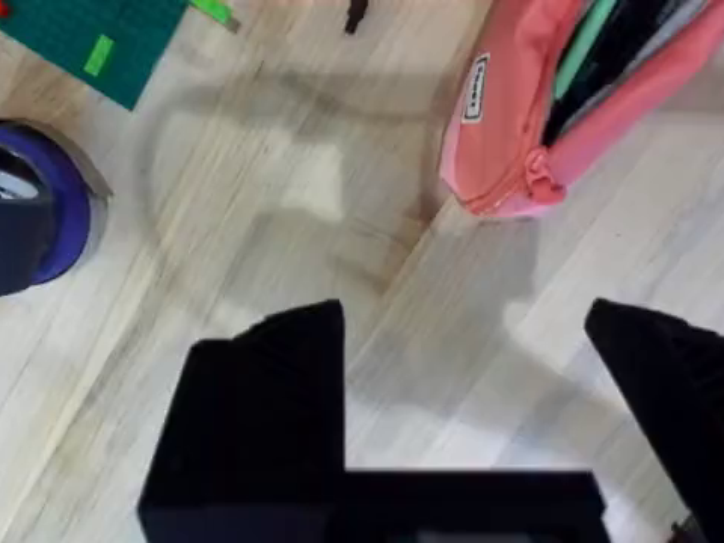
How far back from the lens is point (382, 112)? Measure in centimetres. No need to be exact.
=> 35 cm
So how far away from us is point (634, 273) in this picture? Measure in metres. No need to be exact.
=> 0.38 m
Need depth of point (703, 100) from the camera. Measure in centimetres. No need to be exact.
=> 36 cm
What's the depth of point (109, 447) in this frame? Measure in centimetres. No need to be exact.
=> 39 cm
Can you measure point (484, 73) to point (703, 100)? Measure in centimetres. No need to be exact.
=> 16 cm
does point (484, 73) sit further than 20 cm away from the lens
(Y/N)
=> Y
